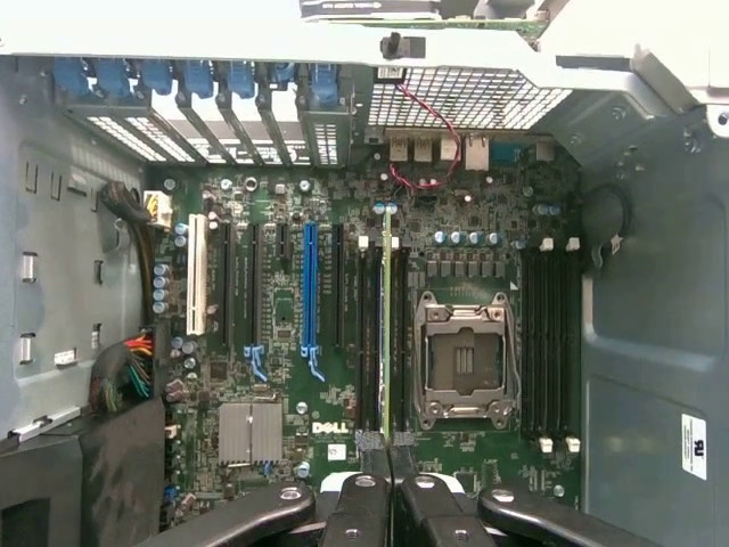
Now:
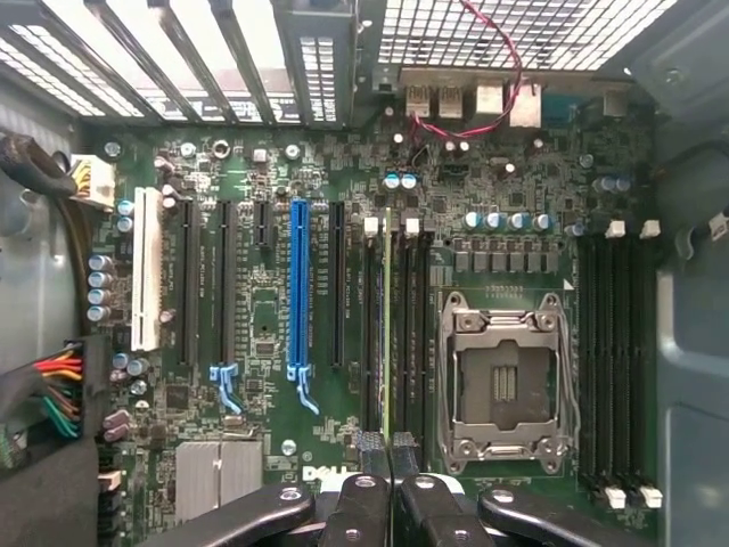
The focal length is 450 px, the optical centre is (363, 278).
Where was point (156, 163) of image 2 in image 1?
[204, 196]
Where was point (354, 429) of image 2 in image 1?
[351, 394]
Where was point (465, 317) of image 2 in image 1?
[434, 310]
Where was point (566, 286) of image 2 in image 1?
[512, 287]
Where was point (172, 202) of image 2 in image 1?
[215, 224]
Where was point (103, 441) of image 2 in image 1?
[165, 401]
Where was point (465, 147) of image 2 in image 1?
[434, 183]
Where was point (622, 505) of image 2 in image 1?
[550, 450]
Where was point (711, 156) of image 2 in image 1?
[611, 192]
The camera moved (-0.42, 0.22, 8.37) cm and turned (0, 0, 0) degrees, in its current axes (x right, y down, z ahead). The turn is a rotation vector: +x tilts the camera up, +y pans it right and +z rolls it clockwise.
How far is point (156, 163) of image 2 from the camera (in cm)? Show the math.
Match in image 1: (204, 196)
Lens distortion: small
With the camera's turn undone = (204, 196) rotated by (0, 0, 0) degrees = (204, 196)
Parallax in x = 204 − 156 = 48 px
Pixels from centre = 204 − 363 = -159 px
Depth = (focal length × move right − pixels from centre × move ahead) ÷ parallax = (450 × (-0.42) − (-159) × 8.37) ÷ 48 = (-189 − (-1330.83)) ÷ 48 = 1141.83 ÷ 48 = 23.8 cm
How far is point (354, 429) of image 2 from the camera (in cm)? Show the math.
Match in image 1: (351, 394)
Lens distortion: small
With the camera's turn undone = (351, 394) rotated by (0, 0, 0) degrees = (351, 394)
Parallax in y = 394 − 429 = -35 px
Pixels from centre = 394 − 278 = 116 px
Depth = (focal length × move down − pixels from centre × move ahead) ÷ parallax = (450 × 0.22 − 116 × 8.37) ÷ (-35) = (99 − 970.92) ÷ (-35) = -871.92 ÷ (-35) = 24.9 cm
